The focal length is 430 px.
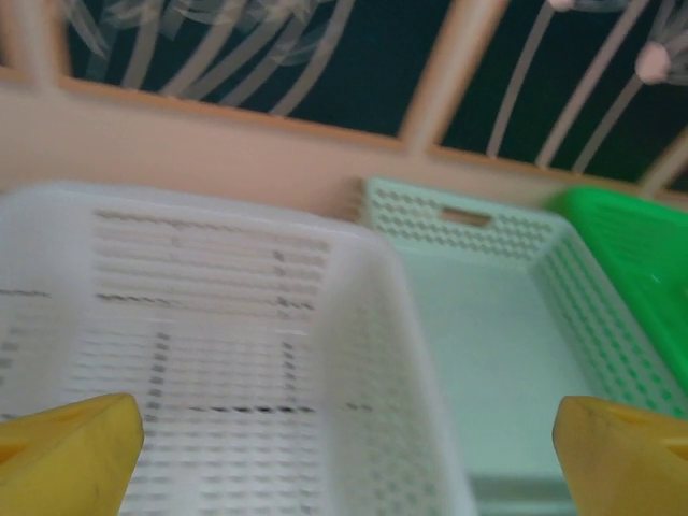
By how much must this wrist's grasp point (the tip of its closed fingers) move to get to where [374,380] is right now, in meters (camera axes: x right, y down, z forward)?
(0.020, 0.044, 0.185)

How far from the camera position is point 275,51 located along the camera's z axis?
36.5 cm

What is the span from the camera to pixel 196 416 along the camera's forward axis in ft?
0.965

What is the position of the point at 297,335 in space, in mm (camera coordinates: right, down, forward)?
(-38, 64, 361)

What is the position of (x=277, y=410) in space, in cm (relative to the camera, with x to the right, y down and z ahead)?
(-4.7, 11.1, 31.3)

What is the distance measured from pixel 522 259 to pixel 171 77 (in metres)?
0.429

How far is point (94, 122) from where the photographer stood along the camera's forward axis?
0.379 meters

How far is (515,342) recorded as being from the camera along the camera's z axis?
43.9 cm

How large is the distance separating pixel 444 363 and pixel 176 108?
0.339 meters

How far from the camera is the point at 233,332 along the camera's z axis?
0.348m

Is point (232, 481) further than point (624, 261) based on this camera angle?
No

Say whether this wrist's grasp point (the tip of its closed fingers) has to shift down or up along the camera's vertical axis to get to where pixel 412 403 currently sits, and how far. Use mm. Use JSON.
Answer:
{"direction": "down", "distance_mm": 47}

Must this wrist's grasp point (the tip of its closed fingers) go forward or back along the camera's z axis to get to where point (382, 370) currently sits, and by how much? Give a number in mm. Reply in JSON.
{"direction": "forward", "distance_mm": 181}

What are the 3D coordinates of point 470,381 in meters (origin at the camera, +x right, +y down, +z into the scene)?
(0.117, 0.110, 0.387)

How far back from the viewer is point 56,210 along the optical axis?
27.0 centimetres

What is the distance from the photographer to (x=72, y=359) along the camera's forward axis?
0.296 metres

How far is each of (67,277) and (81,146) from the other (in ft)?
0.518

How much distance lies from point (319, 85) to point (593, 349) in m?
0.371

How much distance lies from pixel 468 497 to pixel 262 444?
0.482 ft

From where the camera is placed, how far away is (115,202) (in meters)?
0.282

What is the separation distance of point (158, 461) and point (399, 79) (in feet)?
1.210

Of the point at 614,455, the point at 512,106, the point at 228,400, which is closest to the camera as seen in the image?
the point at 614,455

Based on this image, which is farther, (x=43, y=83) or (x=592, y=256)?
(x=592, y=256)

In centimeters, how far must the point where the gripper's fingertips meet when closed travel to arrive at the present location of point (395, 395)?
17.2

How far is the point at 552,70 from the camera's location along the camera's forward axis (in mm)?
419

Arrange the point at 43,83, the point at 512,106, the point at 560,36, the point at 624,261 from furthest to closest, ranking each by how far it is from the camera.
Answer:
the point at 624,261, the point at 512,106, the point at 560,36, the point at 43,83

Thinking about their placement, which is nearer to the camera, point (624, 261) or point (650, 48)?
point (650, 48)
